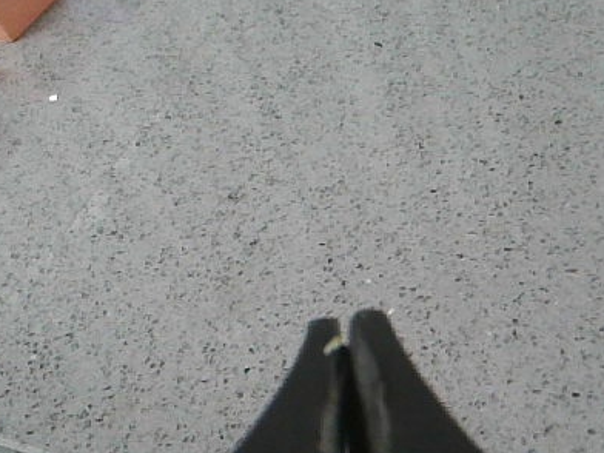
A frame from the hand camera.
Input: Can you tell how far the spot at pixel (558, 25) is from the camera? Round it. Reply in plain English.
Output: Its depth is about 42cm.
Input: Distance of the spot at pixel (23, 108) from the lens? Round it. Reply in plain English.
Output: Somewhere near 50cm.
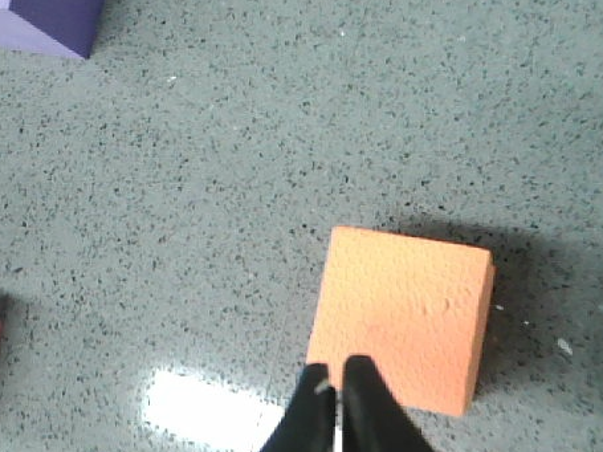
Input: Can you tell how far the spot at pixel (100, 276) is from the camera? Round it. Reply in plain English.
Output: Its depth is about 34cm.
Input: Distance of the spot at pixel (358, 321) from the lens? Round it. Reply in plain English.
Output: Somewhere near 24cm.
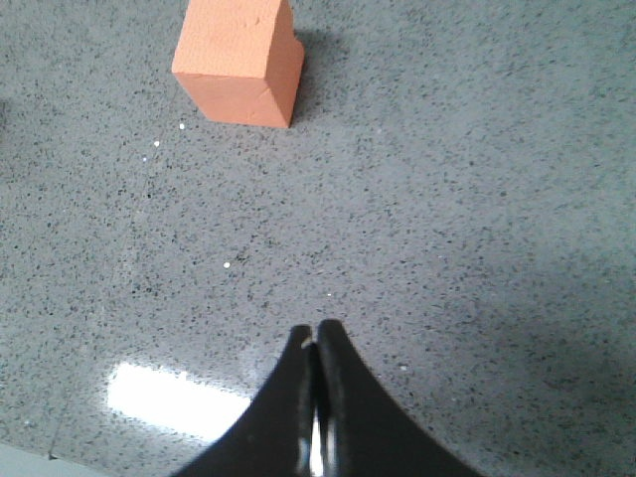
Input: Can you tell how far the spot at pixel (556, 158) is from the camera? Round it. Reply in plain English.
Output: Its depth is about 30cm.
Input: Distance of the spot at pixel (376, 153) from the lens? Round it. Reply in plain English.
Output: Somewhere near 32cm.
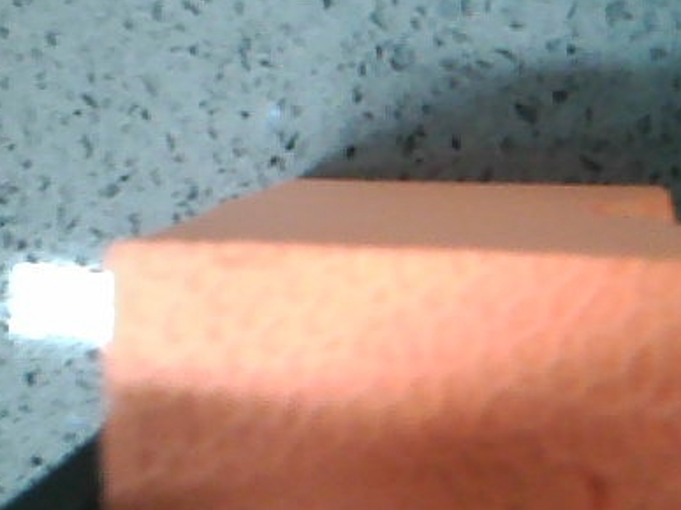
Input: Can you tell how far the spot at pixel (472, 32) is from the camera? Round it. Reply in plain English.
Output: Its depth is about 13cm.
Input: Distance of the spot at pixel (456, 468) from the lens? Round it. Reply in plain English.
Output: Somewhere near 8cm.
